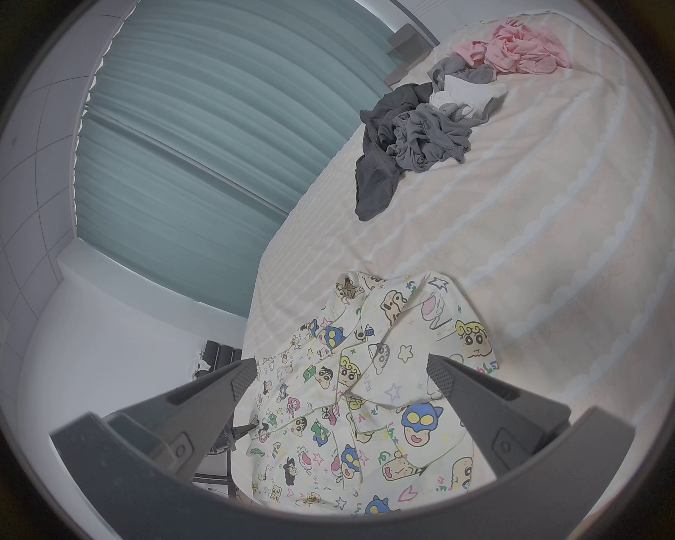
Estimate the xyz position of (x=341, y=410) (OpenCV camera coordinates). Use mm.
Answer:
(6, 213, 235)

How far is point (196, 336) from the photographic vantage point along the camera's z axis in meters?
1.74

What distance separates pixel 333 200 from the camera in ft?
2.17

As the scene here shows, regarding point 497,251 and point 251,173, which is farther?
point 251,173

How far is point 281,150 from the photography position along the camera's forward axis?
1.16 m

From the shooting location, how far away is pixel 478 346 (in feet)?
0.48

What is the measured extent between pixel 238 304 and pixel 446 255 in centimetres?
242.9

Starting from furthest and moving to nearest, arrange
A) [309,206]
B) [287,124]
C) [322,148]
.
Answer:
[322,148], [287,124], [309,206]

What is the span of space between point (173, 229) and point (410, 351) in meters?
2.06

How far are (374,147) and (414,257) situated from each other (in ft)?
0.95

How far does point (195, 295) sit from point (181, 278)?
28.4cm

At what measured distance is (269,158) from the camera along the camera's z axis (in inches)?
46.41

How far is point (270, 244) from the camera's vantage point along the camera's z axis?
131.3cm

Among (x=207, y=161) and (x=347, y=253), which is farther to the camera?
(x=207, y=161)

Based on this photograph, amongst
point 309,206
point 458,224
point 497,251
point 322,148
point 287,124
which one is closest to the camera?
point 497,251

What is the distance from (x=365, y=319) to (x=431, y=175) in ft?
0.95

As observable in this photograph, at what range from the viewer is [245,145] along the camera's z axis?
42.42 inches

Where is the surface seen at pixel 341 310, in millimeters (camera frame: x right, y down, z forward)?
(7, 71, 313)

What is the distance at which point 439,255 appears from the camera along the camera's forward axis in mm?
230

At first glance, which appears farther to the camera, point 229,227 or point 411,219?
point 229,227

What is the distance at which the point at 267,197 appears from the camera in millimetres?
1379

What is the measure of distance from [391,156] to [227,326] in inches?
98.27

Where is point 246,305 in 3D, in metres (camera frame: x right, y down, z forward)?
(-1.180, 0.463, 2.196)
